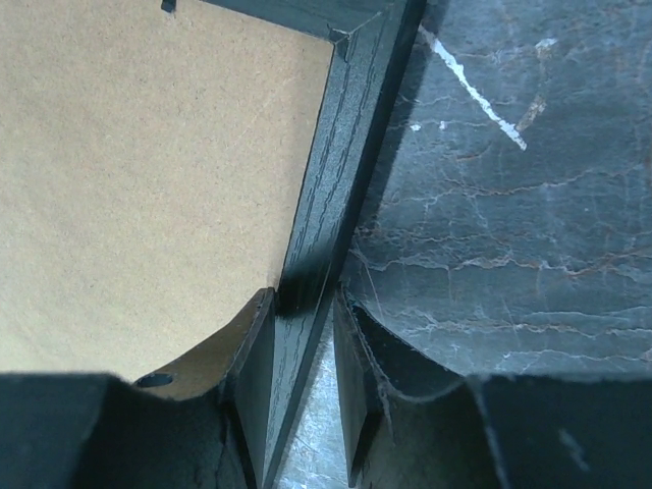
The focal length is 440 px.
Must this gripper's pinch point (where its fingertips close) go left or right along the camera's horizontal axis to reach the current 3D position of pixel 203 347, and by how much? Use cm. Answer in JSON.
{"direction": "left", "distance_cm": 1.8}

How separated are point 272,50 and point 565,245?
9.6 cm

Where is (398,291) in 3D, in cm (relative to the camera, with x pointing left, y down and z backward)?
(-2.4, 1.5, -14.5)

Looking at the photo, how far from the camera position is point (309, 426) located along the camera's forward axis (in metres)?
0.190

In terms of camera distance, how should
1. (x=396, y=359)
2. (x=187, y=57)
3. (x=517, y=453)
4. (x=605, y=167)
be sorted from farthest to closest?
(x=187, y=57) → (x=605, y=167) → (x=396, y=359) → (x=517, y=453)

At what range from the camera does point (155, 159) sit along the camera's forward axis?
157mm

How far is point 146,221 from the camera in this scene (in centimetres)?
17.1

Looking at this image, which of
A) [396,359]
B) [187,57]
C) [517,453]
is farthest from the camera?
[187,57]

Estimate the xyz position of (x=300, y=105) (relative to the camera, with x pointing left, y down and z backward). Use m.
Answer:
(0.008, -0.040, -0.128)

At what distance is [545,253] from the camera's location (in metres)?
0.121

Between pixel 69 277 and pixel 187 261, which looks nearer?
pixel 187 261

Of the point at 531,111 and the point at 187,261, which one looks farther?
the point at 187,261

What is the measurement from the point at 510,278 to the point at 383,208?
0.137 feet

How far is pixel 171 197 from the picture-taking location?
0.161 m

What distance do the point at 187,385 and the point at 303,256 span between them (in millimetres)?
85

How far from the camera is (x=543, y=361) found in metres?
0.133

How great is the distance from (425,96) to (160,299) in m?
0.134

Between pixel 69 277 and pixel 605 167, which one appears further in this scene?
pixel 69 277

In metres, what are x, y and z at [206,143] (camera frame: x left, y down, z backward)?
(0.040, -0.034, -0.145)

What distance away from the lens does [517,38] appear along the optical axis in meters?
0.104

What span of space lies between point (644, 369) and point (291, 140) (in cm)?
11.7

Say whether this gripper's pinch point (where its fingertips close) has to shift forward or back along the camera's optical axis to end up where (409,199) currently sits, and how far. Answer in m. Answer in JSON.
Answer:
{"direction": "back", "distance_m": 0.018}

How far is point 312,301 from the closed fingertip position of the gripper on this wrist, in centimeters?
0.7

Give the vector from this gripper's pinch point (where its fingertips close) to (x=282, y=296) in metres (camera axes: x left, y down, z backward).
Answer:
(0.008, 0.002, -0.011)

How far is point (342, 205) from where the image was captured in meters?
0.135

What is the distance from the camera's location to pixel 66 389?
3.2 centimetres

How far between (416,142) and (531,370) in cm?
7.8
